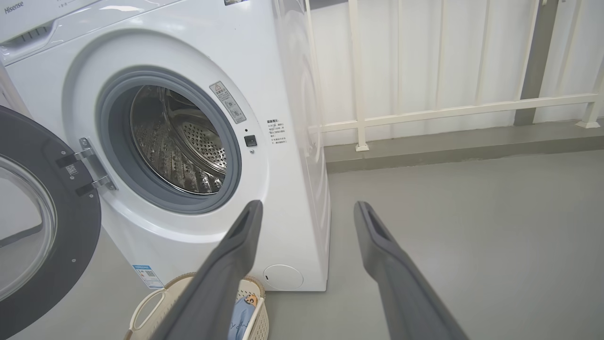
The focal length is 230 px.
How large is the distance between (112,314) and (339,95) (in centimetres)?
140.4

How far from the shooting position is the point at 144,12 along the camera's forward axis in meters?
0.37

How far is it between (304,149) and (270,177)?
9.4cm

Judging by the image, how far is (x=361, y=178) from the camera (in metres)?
1.24

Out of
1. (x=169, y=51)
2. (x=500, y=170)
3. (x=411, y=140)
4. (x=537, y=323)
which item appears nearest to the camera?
(x=169, y=51)

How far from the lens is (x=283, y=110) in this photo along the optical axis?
1.372 feet

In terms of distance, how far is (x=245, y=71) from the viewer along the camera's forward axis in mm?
395

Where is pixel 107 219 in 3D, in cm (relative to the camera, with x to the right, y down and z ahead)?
(-53.7, 8.8, 63.0)

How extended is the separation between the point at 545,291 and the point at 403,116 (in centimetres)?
100.6

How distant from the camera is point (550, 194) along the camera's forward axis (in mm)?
838

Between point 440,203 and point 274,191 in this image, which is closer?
point 274,191

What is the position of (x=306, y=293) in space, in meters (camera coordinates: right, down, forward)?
(0.016, 0.310, 0.682)

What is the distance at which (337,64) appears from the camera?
1264 millimetres

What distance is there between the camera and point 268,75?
39.3 cm

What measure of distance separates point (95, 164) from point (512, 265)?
1133mm

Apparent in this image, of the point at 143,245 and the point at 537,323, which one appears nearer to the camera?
the point at 537,323

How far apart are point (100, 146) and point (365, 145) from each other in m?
1.19

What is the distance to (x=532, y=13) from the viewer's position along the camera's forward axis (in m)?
0.97

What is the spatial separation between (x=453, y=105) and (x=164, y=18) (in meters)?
1.38

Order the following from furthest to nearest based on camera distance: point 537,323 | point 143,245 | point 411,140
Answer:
1. point 411,140
2. point 143,245
3. point 537,323

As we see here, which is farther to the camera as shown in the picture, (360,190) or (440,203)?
(360,190)

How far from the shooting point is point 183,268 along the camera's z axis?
2.253 ft

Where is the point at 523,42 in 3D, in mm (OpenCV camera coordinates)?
(1075, -701, 1050)
